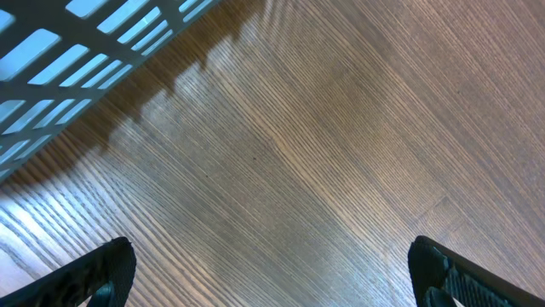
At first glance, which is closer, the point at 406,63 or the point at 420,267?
the point at 420,267

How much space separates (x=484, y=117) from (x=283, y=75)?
0.692ft

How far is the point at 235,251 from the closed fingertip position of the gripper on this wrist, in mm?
178

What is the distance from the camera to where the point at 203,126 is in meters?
0.247

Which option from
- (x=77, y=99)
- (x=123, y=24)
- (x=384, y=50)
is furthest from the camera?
(x=384, y=50)

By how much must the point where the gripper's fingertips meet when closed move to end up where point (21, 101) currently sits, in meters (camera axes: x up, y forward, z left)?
(0.059, 0.038, 0.122)

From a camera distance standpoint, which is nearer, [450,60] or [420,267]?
[420,267]

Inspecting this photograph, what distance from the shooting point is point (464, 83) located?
10.78 inches

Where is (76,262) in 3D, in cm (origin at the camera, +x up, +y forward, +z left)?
(-2.9, 7.4, 5.3)

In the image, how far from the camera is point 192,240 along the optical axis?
25.4 centimetres

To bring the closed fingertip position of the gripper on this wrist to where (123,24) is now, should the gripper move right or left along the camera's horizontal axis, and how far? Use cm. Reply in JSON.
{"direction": "left", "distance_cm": 7.7}

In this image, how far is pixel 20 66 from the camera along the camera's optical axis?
0.110m

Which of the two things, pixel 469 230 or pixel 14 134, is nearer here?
pixel 14 134

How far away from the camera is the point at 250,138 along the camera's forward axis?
0.253 metres

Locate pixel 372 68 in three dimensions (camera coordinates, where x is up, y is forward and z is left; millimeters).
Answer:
(81, 261, -93)

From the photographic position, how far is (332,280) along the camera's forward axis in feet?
0.902

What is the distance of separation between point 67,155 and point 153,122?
0.078 metres

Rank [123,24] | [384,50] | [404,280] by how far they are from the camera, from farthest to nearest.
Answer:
[404,280] > [384,50] > [123,24]

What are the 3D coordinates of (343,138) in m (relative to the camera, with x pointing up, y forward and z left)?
(0.015, 0.263, -0.066)

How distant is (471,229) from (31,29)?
0.373 meters

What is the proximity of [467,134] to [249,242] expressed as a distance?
9.60 inches

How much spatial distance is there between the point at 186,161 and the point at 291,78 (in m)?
0.122

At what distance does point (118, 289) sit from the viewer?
86mm

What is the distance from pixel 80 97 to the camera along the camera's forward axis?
0.189m

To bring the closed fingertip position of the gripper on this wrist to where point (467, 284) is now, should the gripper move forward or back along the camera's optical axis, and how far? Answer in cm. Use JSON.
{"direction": "back", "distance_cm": 2.8}

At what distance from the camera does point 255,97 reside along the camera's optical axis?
250mm

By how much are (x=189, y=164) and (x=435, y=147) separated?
240 mm
